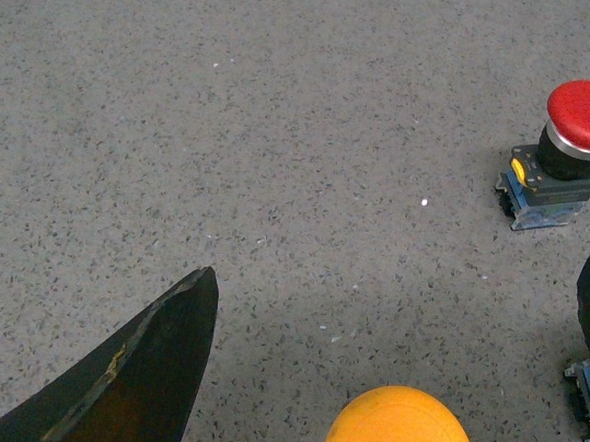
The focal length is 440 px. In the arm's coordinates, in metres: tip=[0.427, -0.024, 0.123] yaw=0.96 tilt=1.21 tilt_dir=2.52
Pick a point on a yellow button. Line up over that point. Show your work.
Yellow button: pixel (395, 414)
Spot straight below the gripper: (357, 393)
Error right in the image ≈ 0.004 m
Error up in the image ≈ -0.023 m
Image right, in the arm's axes = (cos(yaw), sin(yaw)) = (cos(0.96), sin(0.96)) = (0.574, 0.819)
Image up, in the arm's axes = (-sin(yaw), cos(yaw)) = (-0.819, 0.574)
Move = error right × image right + error up × image up = 0.004 × (0.574, 0.819) + (-0.023) × (-0.819, 0.574) = (0.021, -0.010) m
New position = tip + move = (0.427, -0.024) + (0.021, -0.010) = (0.448, -0.034) m
Length of the move = √(0.021² + (-0.010)²) = 0.023 m
Lined up to begin with (within 0.02 m)? 0.023 ≥ 0.02, so no
